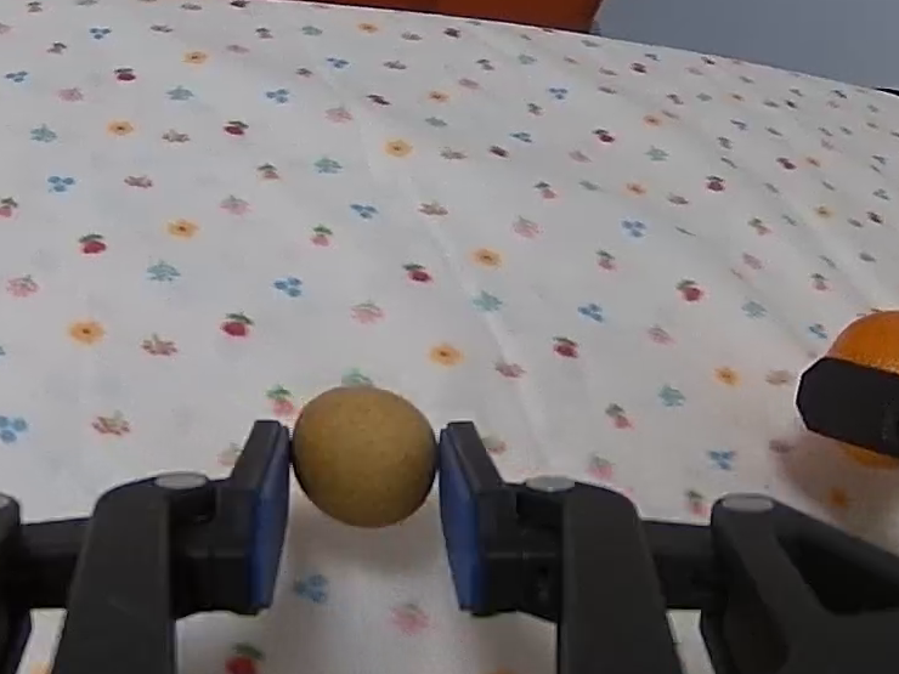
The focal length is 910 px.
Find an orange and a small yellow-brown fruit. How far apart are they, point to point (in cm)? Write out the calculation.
Orange: pixel (897, 341), depth: about 20.1 cm
Small yellow-brown fruit: pixel (363, 446), depth: about 15.1 cm
Difference across the image: about 13.6 cm
Depth difference = 20.1 - 15.1 = 5.0 cm
Total distance = sqrt(difference across the image^2 + depth difference^2) = sqrt(13.6^2 + 5.0^2) = 14.5 cm
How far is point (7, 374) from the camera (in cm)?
19.8
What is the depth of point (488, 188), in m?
0.291
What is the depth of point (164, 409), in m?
0.202
